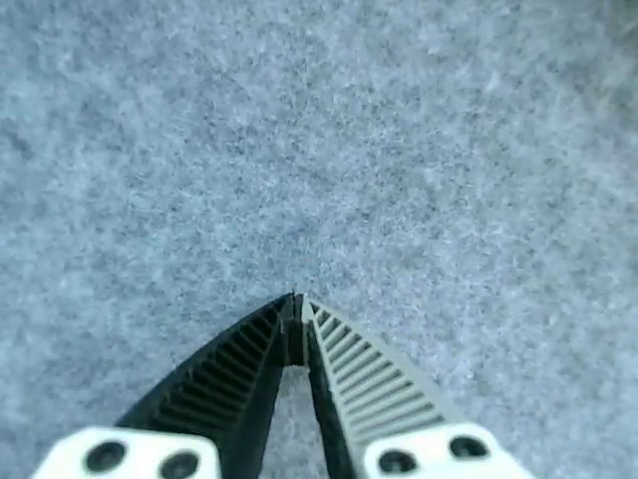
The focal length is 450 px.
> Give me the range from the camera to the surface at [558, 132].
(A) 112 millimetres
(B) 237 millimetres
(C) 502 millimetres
(A) 112 millimetres
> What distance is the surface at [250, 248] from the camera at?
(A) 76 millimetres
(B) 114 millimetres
(B) 114 millimetres
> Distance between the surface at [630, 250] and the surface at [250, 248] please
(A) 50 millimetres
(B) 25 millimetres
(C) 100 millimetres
(C) 100 millimetres
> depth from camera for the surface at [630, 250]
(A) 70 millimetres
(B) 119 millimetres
(B) 119 millimetres
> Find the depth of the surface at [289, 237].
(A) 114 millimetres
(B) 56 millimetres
(A) 114 millimetres
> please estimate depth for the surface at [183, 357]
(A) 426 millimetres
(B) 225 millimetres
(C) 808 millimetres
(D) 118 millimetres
(D) 118 millimetres
